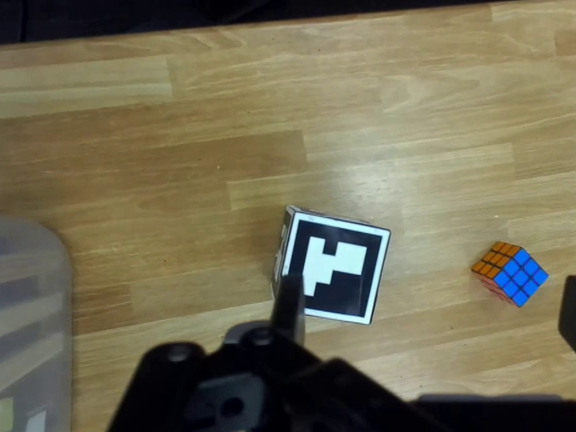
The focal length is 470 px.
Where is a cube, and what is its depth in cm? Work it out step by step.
Location: (511, 275)
Endpoints: (488, 251), (532, 295)
Apparent size = sqrt((532 - 488)^2 + (295 - 251)^2) = 62 px
Real size ≈ 4.1 cm
Distance from the camera = focal length * real size / apparent size = 470 * 4.1 / 62 = 31.1 cm
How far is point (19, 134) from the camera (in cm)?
27.4
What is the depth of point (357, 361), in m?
0.328
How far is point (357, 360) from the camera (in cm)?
32.7
